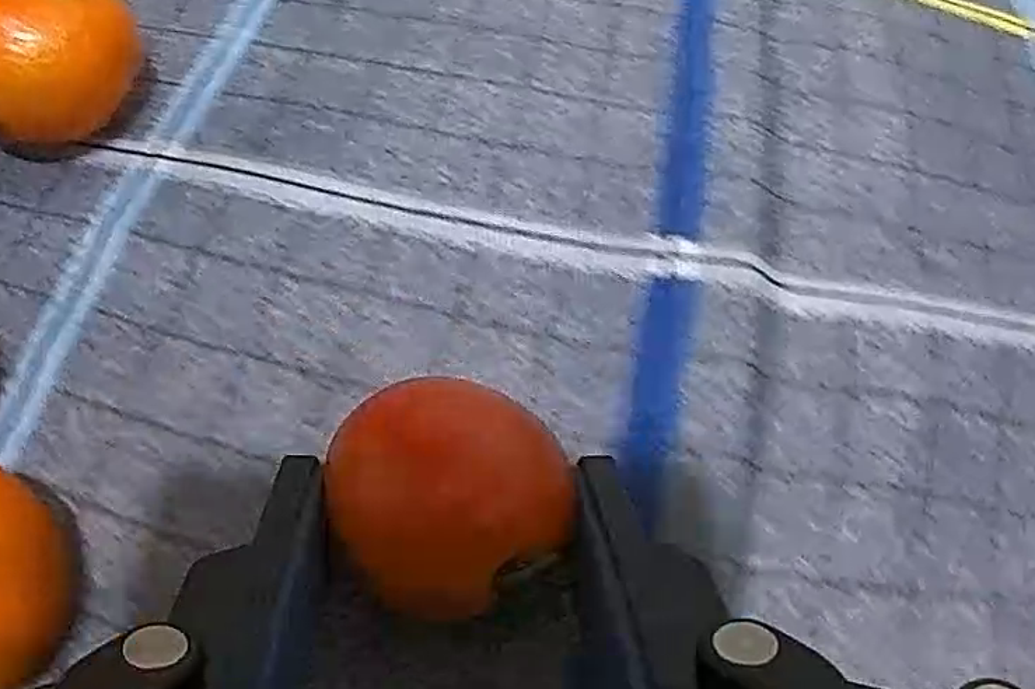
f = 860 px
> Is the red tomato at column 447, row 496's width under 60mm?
yep
